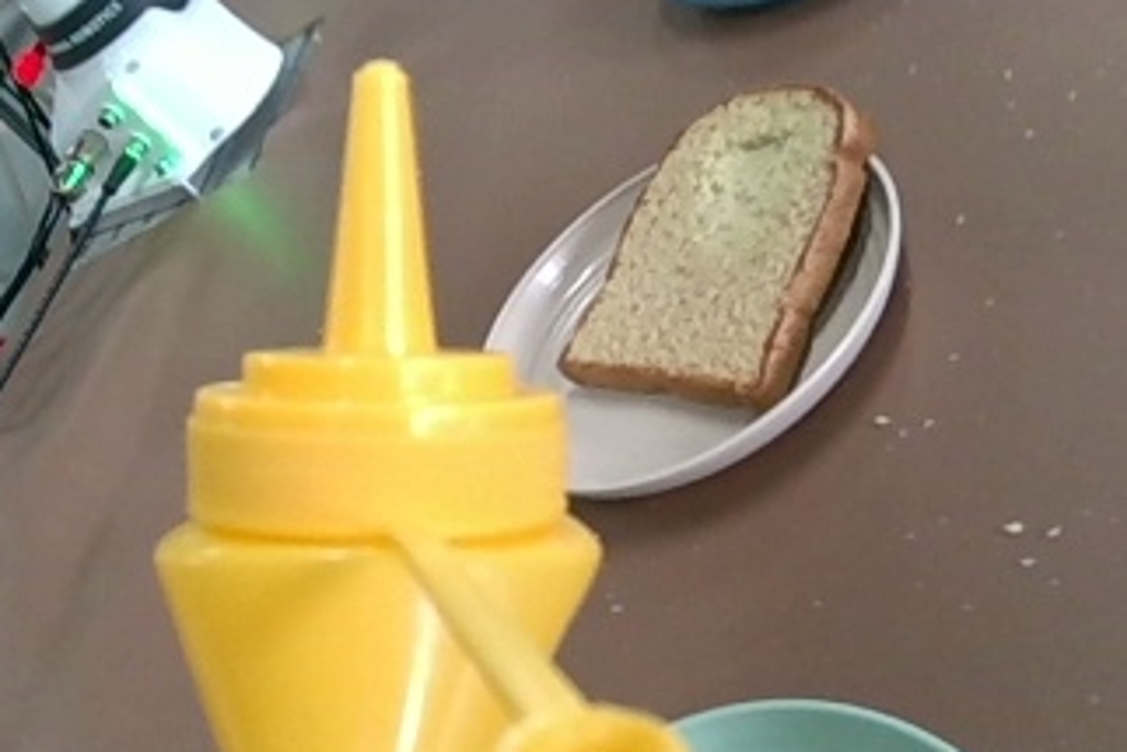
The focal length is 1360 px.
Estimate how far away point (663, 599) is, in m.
0.505
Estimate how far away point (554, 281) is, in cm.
63.3
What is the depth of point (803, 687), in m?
0.446
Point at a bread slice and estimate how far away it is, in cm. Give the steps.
Position in the image: (740, 225)
Edge pixels: (666, 394), (814, 88)
Size in pixels = sqrt((814 - 666)**2 + (394 - 88)**2) = 340 px
Physical size ~ 14.2 cm
Distance = focal length * physical size / size in pixels = 1360 * 14.2 / 340 = 56.8 cm
